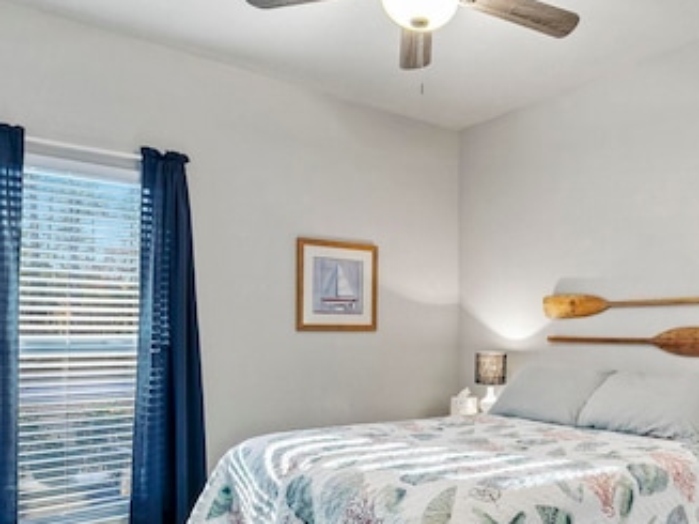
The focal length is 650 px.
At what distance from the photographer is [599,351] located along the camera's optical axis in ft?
12.0

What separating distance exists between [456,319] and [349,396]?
3.46 ft

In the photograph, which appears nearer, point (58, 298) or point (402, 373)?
point (58, 298)

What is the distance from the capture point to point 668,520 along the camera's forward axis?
2.04 metres

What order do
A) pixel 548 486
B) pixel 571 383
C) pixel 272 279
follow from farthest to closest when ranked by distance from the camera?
pixel 272 279 > pixel 571 383 > pixel 548 486

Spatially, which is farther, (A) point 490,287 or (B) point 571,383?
(A) point 490,287

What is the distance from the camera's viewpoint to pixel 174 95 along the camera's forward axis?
3.89 meters

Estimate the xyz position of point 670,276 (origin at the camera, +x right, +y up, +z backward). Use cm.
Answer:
(174, -7, -331)

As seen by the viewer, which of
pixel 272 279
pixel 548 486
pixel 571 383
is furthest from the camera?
pixel 272 279

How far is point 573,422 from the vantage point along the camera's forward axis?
10.0ft

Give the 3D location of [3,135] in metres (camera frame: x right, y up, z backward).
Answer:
(-1.51, 0.54, -3.39)

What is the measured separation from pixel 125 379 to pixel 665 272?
115 inches

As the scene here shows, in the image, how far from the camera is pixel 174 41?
3.80m

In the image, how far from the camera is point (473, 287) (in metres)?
4.70

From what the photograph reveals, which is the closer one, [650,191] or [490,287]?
[650,191]

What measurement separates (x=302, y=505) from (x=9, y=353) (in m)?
1.78

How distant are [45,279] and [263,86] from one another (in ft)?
5.29

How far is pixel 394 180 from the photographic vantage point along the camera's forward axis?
182 inches

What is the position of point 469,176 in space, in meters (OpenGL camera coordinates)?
(0.90, 0.62, -4.84)

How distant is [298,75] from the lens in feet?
13.5

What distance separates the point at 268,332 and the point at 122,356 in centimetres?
79

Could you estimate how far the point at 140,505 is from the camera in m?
3.51

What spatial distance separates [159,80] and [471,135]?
2.13m
